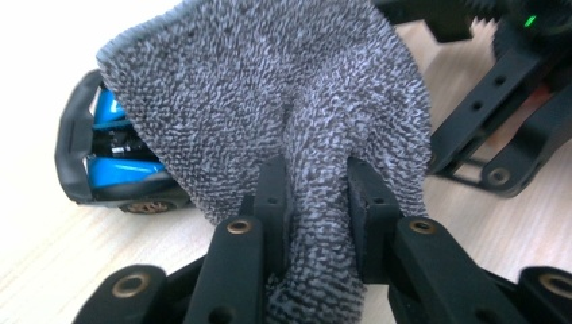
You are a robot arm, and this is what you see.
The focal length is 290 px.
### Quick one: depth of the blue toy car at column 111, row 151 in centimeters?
Looks like 12.7 cm.

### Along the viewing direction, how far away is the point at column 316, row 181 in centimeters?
I'd estimate 8.8 cm.

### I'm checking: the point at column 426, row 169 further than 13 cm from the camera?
nope

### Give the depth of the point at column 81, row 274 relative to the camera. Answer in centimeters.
It's roughly 13.3 cm from the lens.

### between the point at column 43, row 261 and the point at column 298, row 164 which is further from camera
Probably the point at column 43, row 261.

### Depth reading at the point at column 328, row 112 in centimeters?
The point at column 328, row 112 sits about 9.3 cm away.

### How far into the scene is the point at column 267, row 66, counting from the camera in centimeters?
Its depth is about 10.3 cm.

